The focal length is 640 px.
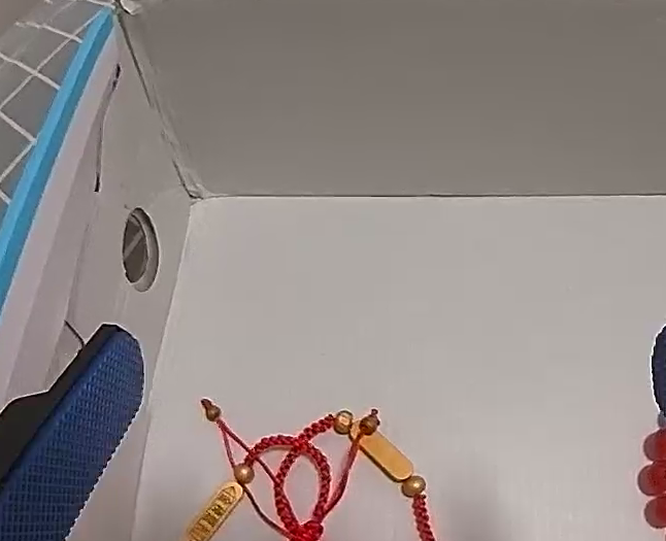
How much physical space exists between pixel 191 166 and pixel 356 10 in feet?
0.384

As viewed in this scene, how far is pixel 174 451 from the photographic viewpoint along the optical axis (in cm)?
24.5

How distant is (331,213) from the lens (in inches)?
11.71

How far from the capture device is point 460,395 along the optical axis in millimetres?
246

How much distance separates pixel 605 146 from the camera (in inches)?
10.17

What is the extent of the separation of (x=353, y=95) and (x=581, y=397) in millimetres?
153

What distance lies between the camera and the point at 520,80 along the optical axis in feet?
0.763

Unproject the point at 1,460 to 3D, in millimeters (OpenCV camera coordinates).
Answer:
(-46, 28, 77)

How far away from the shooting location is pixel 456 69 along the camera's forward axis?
0.757 ft

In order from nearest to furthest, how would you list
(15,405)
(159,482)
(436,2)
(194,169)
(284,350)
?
(15,405)
(436,2)
(159,482)
(284,350)
(194,169)

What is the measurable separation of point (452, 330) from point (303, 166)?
0.098m

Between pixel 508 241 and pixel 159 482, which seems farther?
pixel 508 241

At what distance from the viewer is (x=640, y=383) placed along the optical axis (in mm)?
237

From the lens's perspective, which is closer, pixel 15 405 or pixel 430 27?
pixel 15 405

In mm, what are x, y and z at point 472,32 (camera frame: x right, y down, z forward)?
(50, -86, 214)

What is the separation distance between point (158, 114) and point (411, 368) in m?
0.149

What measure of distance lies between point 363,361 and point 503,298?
66 millimetres

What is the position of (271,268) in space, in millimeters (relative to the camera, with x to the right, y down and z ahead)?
(-28, -1, 285)

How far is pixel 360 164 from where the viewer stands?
28.1 cm

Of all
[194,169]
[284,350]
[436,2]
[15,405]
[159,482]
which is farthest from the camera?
[194,169]

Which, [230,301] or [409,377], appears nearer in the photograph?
[409,377]

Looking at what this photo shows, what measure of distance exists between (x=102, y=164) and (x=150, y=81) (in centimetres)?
5.1

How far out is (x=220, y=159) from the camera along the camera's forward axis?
284 mm
